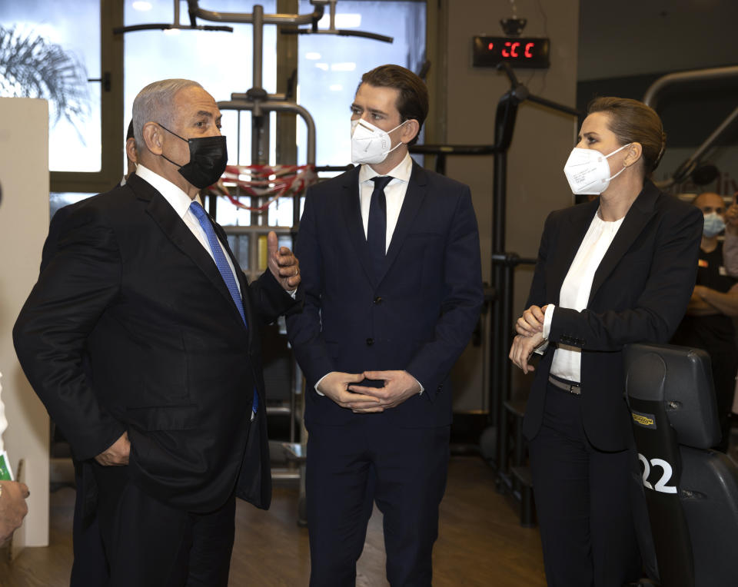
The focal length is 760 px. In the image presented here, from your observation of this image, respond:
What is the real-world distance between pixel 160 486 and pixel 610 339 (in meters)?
1.06

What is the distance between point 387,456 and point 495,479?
2.41 metres

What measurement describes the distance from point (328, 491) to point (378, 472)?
0.14 meters

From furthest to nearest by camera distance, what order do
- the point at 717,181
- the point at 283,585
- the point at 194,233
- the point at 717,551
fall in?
the point at 717,181 → the point at 283,585 → the point at 194,233 → the point at 717,551

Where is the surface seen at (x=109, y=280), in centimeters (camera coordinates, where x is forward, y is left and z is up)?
(155, 53, 3)

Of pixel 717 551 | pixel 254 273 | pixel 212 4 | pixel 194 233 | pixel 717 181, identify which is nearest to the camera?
pixel 717 551

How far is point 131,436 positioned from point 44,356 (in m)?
0.24

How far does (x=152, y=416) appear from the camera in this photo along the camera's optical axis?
158 centimetres

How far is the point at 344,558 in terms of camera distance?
6.45ft

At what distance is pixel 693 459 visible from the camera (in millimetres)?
1487

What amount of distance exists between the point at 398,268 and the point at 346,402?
1.21 ft

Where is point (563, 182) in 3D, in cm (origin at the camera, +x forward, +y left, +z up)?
(499, -128, 73)

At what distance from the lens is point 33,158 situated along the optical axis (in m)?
3.11

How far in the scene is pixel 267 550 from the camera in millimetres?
3164

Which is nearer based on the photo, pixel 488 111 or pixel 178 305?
pixel 178 305

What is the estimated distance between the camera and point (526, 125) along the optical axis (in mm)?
4953

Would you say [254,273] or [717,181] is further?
[717,181]

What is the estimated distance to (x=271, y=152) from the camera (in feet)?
16.4

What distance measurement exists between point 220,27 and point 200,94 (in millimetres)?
2310

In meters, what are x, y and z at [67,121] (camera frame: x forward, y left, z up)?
(4.83, 1.92, 1.10)

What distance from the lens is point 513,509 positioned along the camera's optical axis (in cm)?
377

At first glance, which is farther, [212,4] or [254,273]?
[212,4]

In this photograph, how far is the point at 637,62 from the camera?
353 inches
